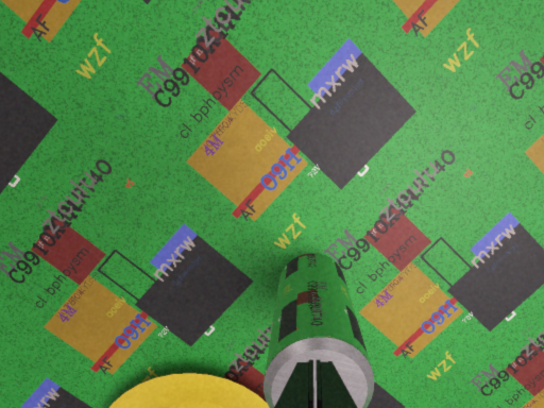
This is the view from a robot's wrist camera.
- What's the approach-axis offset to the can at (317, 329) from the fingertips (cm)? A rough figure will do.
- 6 cm
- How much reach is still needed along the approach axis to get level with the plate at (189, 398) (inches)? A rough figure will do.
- 7 in
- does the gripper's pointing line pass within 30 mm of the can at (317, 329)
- yes
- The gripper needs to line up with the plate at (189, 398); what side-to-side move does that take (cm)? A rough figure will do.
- 11 cm to the left
